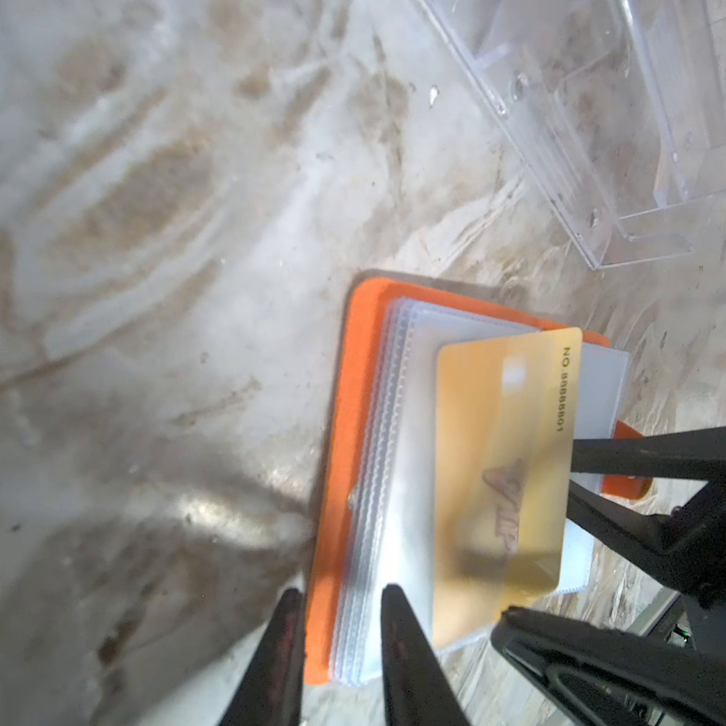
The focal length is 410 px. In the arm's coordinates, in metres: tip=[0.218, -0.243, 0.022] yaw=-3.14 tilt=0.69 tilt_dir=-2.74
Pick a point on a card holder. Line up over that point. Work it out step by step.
Card holder: pixel (348, 388)
Where the gripper would land: (320, 600)
Gap right in the picture ≈ 0.009 m
Gap up in the picture ≈ 0.048 m
Picture right, in the arm's axes = (cos(yaw), sin(yaw)) = (cos(-3.14), sin(-3.14)) = (-1.000, -0.002)
Picture up, in the arm's axes = (-sin(yaw), cos(yaw)) = (0.002, -1.000)
Move = gap right × picture right + gap up × picture up = 0.009 × (-1.000, -0.002) + 0.048 × (0.002, -1.000) = (-0.009, -0.048) m
Target = tip + move = (0.218, -0.243) + (-0.009, -0.048) = (0.209, -0.291) m
Length of the move = √((-0.009)² + (-0.048)²) = 0.049 m
Lined up before the move (within 0.02 m)? 0.049 ≥ 0.02, so no
